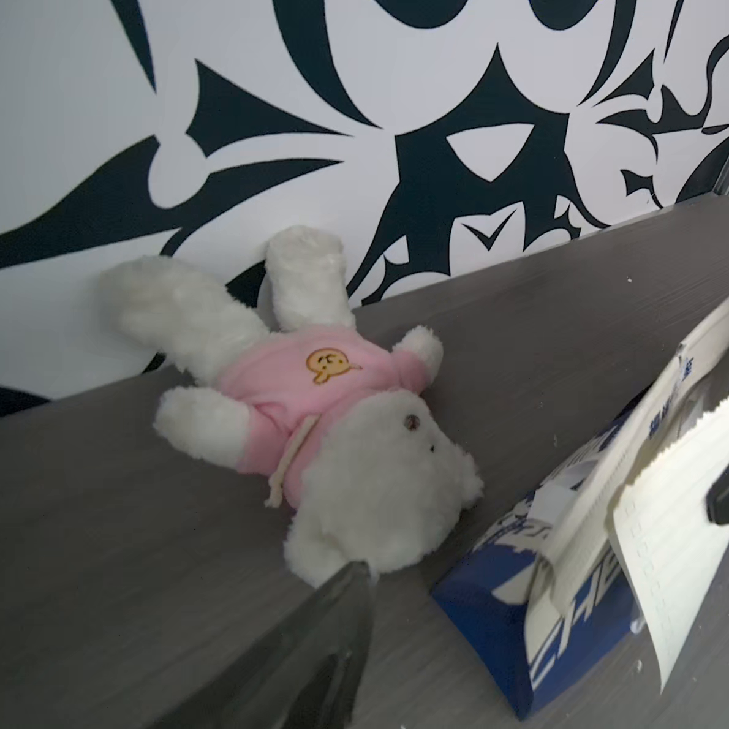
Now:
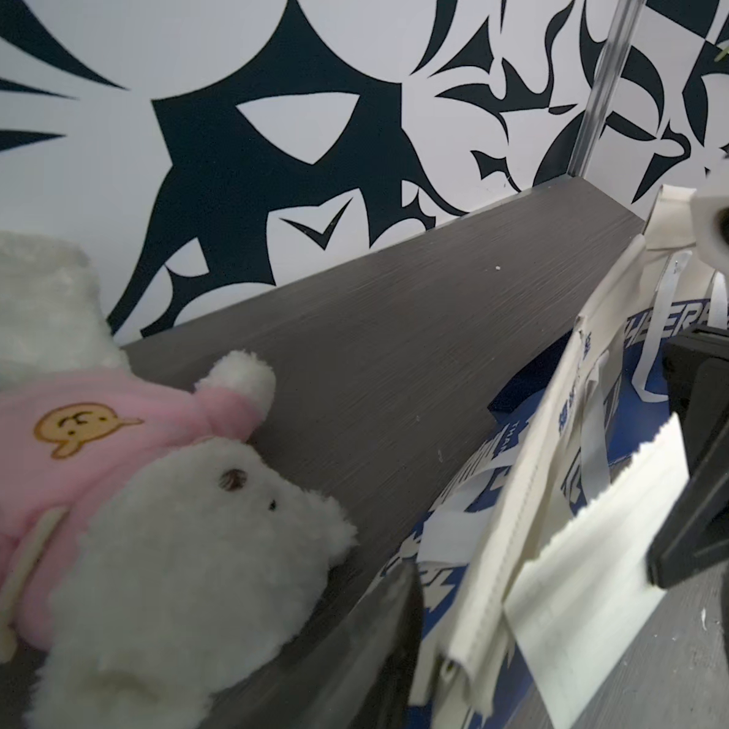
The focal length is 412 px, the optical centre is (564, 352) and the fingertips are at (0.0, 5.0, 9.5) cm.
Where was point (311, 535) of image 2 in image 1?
[454, 478]
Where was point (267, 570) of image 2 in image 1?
[424, 494]
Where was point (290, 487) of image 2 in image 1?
[443, 438]
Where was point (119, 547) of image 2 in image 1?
[343, 451]
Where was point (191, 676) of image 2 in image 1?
[370, 554]
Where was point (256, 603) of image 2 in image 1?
[414, 516]
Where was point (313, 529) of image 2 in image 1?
[455, 474]
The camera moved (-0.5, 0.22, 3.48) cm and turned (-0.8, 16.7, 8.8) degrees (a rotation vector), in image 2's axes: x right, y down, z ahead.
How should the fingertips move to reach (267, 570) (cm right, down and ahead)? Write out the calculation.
Same point in image 1: (424, 494)
Lens distortion: small
Without the rotation = (424, 494) rotated by (0.8, -16.7, -8.8) degrees = (301, 541)
Disparity in x = 301 - 267 = 34 px
Pixels from centre = 301 - 564 = -263 px
Depth = (focal length * move right - pixels from centre * move ahead) / disparity = (412 * (-0.5) - (-263) * 3.48) / 34 = (-206 - (-915.24)) / 34 = 709.24 / 34 = 20.9 cm
Right of the camera ~ -15.2 cm
Down from the camera ~ 10.4 cm
Offset = (right, down, depth) - fingertips = (-15.2, 10.4, 20.9) - (0.0, 5.0, 9.5) = (-15.2, 5.4, 11.4) cm
Is that point where the fingertips would close? no
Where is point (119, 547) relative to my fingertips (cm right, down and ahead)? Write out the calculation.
Same point in image 1: (343, 451)
Lens distortion: small
Without the rotation = (343, 451) rotated by (0.8, -16.7, -8.8) degrees = (180, 518)
Disparity in x = 180 - 119 = 61 px
Pixels from centre = 180 - 564 = -384 px
Depth = (focal length * move right - pixels from centre * move ahead) / disparity = (412 * (-0.5) - (-384) * 3.48) / 61 = (-206 - (-1336.32)) / 61 = 1130.32 / 61 = 18.5 cm
Right of the camera ~ -20.1 cm
Down from the camera ~ 8.2 cm
Offset = (right, down, depth) - fingertips = (-20.1, 8.2, 18.5) - (0.0, 5.0, 9.5) = (-20.1, 3.2, 9.0) cm
Is that point where the fingertips would close? no
